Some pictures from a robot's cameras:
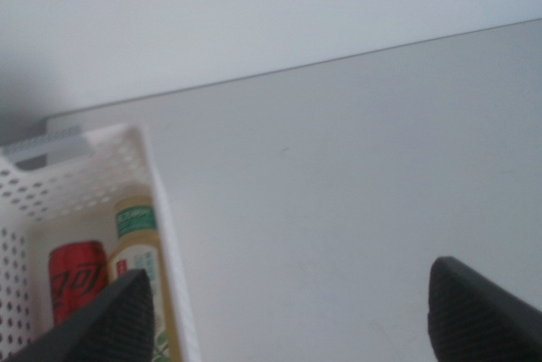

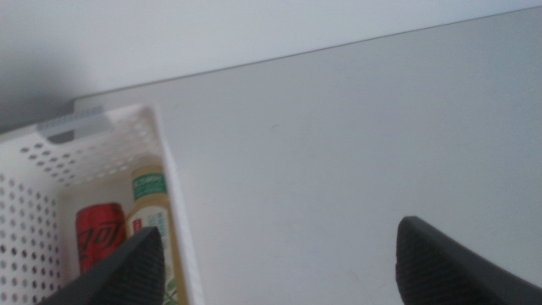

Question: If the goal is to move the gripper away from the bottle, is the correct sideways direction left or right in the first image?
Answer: Right

